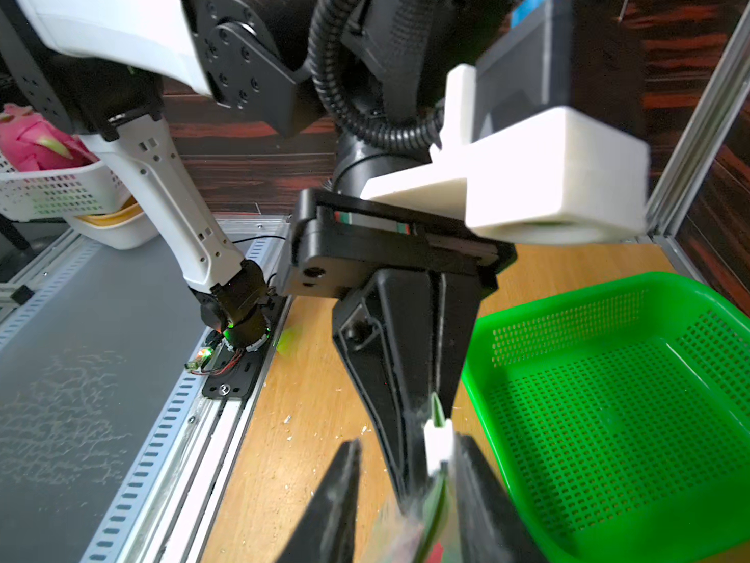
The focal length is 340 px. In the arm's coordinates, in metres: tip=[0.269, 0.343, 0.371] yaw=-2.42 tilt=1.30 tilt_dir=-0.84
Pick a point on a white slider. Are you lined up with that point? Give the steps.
White slider: at (436, 445)
Spot straight below the gripper: (402, 496)
Error right in the image: about 0.012 m
Error up in the image: about 0.009 m
Image right, in the arm's axes = (cos(yaw), sin(yaw)) = (cos(-2.42), sin(-2.42)) = (-0.751, -0.661)
Image up, in the arm's axes = (-sin(yaw), cos(yaw)) = (0.661, -0.751)
Move = error right * image right + error up * image up = 0.012 * (-0.751, -0.661) + 0.009 * (0.661, -0.751) = (-0.003, -0.015) m
New position = tip + move = (0.269, 0.343) + (-0.003, -0.015) = (0.266, 0.328) m
Length of the move = sqrt((-0.003)^2 + (-0.015)^2) = 0.015 m
Lined up (within 0.02 m)? 0.015 < 0.02, so yes
